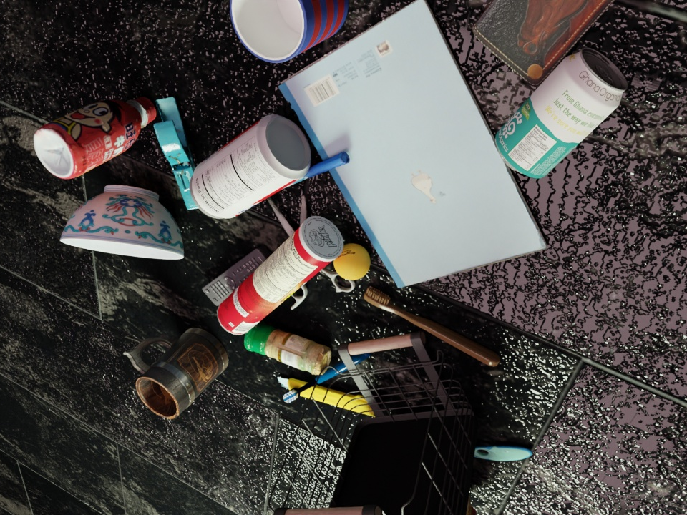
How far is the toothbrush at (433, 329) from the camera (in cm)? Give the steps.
Opposite edges: (365, 292), (500, 362)
Physical size parallel to the image plane ≈ 16.9 cm
Apparent size = √((500 - 365)² + (362 - 292)²) = 152 px
Focal length ≈ 660 px
Depth = focal length · physical size / apparent size = 660 · 16.9 / 152 = 73.4 cm
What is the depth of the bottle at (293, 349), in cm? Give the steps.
Opposite edges: (246, 333), (329, 364)
Physical size parallel to the image plane ≈ 11.3 cm
Apparent size = √((329 - 246)² + (364 - 333)²) = 89 px
Depth = focal length · physical size / apparent size = 660 · 11.3 / 89 = 83.8 cm
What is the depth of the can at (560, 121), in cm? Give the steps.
Opposite edges: (507, 166), (612, 62)
Physical size parallel to the image plane ≈ 11.8 cm
Apparent size = √((612 - 507)² + (166 - 62)²) = 148 px
Depth = focal length · physical size / apparent size = 660 · 11.8 / 148 = 52.6 cm
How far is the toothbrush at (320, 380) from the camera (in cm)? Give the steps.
Opposite edges: (282, 400), (363, 354)
Physical size parallel to the image plane ≈ 12.1 cm
Apparent size = √((363 - 282)² + (400 - 354)²) = 93 px
Depth = focal length · physical size / apparent size = 660 · 12.1 / 93 = 85.9 cm
